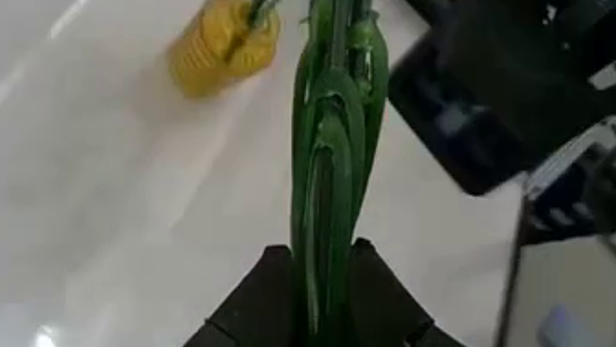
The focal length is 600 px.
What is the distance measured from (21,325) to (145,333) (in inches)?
3.66

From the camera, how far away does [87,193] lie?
440mm

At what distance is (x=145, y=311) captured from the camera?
0.448m

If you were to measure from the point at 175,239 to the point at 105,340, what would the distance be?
0.320 feet

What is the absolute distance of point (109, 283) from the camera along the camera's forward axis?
0.435 metres

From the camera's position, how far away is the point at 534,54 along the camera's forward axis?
0.608ft

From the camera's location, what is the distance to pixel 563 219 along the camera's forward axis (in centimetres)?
99.4

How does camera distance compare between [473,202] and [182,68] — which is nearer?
[182,68]

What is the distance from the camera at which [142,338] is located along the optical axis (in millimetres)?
440

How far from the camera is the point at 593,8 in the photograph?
0.634ft

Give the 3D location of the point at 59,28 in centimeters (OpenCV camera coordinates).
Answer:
(-20.1, -11.7, 46.0)

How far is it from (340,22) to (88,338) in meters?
0.385

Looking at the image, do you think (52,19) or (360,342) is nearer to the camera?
(360,342)

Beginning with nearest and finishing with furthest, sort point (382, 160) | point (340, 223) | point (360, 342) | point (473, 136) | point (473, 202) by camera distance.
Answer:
point (360, 342) → point (340, 223) → point (473, 136) → point (382, 160) → point (473, 202)

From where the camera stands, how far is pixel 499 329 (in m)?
0.722

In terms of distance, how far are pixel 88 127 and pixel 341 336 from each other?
1.380 feet

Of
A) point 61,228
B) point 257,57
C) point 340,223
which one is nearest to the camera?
point 340,223

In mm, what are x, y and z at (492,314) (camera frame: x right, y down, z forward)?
(213, 166, 722)

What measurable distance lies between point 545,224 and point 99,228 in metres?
0.800

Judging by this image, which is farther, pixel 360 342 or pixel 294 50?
pixel 294 50

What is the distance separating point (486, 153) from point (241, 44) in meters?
0.296

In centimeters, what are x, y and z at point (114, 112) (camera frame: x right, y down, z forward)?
(-15.9, -4.9, 47.2)

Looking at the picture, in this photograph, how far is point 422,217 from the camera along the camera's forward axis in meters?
0.685
